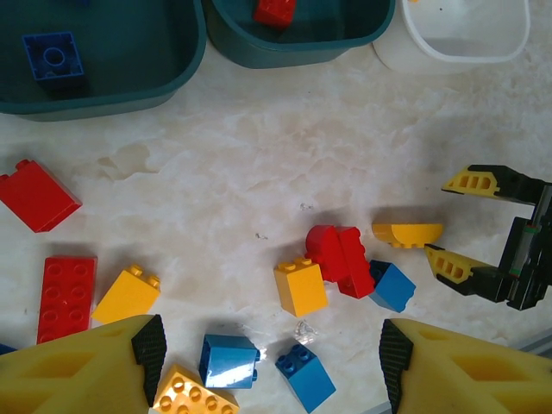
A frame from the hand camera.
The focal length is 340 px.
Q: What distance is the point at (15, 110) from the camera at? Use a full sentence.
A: As far as I can tell, the point at (15, 110) is 19.4 centimeters from the camera.
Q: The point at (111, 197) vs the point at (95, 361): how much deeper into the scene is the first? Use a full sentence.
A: Relative to the point at (95, 361), the point at (111, 197) is further back by 20.4 centimeters.
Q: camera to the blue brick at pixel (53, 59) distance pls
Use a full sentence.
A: From where the picture was taken, the blue brick at pixel (53, 59) is about 24.1 centimeters away.
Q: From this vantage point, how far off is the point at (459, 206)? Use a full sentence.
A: Relative to the camera, the point at (459, 206) sits at a depth of 39.2 centimeters.
